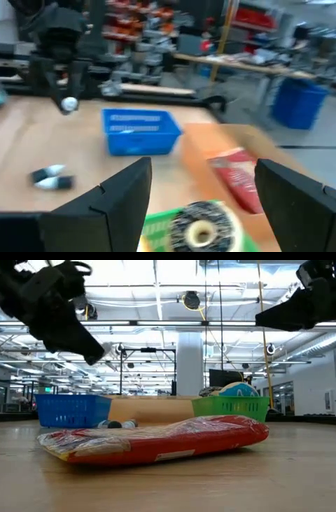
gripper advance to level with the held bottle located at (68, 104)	8.7 inches
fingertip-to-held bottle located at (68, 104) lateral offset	6.8 inches to the left
